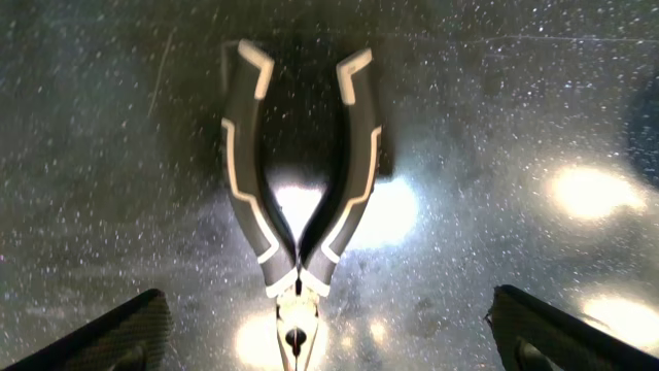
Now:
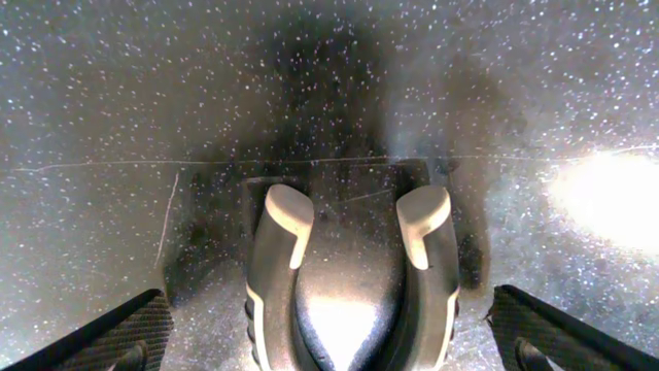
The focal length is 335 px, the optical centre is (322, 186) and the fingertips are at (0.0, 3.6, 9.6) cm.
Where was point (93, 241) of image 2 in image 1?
[99, 89]
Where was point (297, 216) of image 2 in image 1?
[261, 56]
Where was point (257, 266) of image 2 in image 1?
[230, 101]
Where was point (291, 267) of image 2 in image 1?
[256, 97]
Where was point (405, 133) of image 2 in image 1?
[343, 11]
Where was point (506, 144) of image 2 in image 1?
[416, 26]
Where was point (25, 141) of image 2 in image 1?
out of view
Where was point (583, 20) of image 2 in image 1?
out of view
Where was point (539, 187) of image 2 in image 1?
[441, 63]
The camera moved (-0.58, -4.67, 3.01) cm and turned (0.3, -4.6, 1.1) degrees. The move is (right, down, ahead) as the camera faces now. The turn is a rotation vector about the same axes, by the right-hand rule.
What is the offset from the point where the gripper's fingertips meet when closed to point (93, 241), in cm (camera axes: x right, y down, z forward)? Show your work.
Match in image 1: (99, 89)
Lens distortion: small
Corrected for the turn = (99, 89) rotated by (-0.3, 4.6, -1.1) degrees = (135, 99)
Disparity in y = 99 - 241 = -142 px
Pixels from centre = 99 - 186 = -87 px
Depth = (focal length * move down - pixels from centre * move ahead) / disparity = (335 * (-4.67) - (-87) * 3.01) / (-142) = (-1564.45 - (-261.87)) / (-142) = -1302.58 / (-142) = 9.2 cm
Right of the camera = (x - centre x) * depth / focal length = (93 - 322) * 9.2 / 335 = -6.3 cm
Down from the camera = (y - centre y) * depth / focal length = (241 - 186) * 9.2 / 335 = 1.5 cm
From the fingertips = (right, down, depth) - fingertips = (-6.3, 1.5, 9.2) - (0.0, 3.6, 9.6) = (-6.3, -2.1, -0.4) cm
Would the fingertips close on that exact spot? no
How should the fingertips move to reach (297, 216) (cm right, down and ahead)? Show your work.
Match in image 1: (261, 56)
Lens distortion: small
Corrected for the turn = (261, 56) rotated by (-0.3, 4.6, -1.1) degrees = (286, 60)
Disparity in y = 60 - 216 = -156 px
Pixels from centre = 60 - 186 = -126 px
Depth = (focal length * move down - pixels from centre * move ahead) / disparity = (335 * (-4.67) - (-126) * 3.01) / (-156) = (-1564.45 - (-379.26)) / (-156) = -1185.19 / (-156) = 7.6 cm
Right of the camera = (x - centre x) * depth / focal length = (297 - 322) * 7.6 / 335 = -0.6 cm
Down from the camera = (y - centre y) * depth / focal length = (216 - 186) * 7.6 / 335 = 0.7 cm
From the fingertips = (right, down, depth) - fingertips = (-0.6, 0.7, 7.6) - (0.0, 3.6, 9.6) = (-0.6, -2.9, -2.0) cm
Would the fingertips close on that exact spot? no
